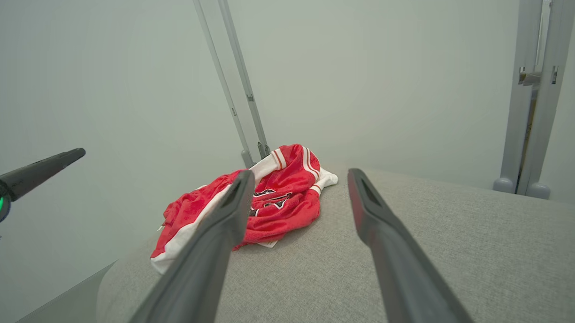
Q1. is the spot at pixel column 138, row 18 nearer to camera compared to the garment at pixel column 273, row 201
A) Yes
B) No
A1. B) No

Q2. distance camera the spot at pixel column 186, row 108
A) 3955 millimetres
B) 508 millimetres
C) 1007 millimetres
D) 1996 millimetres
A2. C) 1007 millimetres

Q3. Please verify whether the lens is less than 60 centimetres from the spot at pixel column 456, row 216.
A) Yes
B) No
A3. A) Yes

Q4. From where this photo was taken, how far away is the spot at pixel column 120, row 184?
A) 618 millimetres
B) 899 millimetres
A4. B) 899 millimetres

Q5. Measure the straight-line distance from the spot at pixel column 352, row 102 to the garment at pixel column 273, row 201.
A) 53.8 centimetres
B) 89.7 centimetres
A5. A) 53.8 centimetres

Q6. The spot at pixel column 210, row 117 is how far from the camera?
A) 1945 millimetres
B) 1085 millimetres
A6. B) 1085 millimetres

